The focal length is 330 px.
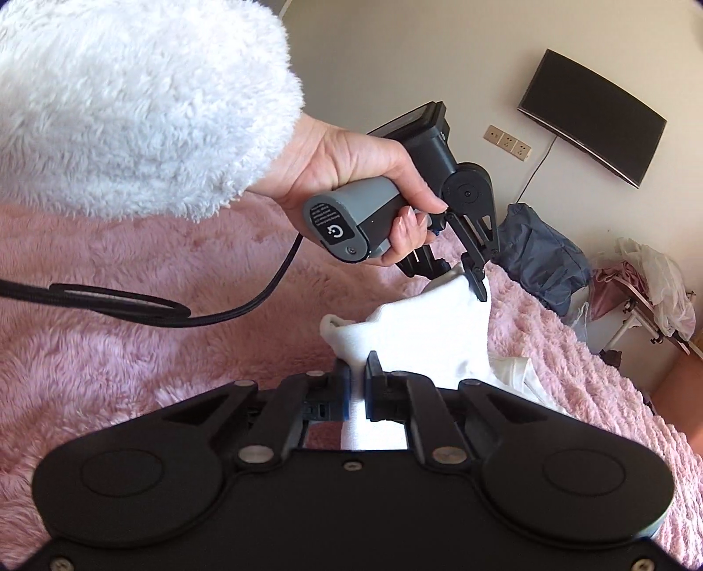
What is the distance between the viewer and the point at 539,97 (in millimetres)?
1258

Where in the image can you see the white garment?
(422, 334)

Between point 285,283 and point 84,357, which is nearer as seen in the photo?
point 84,357

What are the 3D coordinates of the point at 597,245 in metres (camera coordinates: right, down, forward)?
(1.215, -0.194, 1.298)

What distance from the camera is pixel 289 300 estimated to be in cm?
32.4

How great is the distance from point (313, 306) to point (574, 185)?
5.278 ft

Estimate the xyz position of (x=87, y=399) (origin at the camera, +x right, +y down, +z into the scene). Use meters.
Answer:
(-0.166, 0.072, 0.144)

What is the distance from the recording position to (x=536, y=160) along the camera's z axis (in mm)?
1425

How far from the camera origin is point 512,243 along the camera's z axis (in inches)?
52.90

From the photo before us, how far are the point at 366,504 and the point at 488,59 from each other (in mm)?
2050

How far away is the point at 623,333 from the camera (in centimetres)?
112.1

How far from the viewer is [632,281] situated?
3.327 ft

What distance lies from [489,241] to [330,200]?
0.174 metres

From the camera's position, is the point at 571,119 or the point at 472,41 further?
the point at 472,41

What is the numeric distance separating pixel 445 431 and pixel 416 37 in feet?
7.410

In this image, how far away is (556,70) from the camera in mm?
1163

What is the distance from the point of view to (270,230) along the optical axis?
0.410m

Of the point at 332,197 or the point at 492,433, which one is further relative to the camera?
the point at 332,197
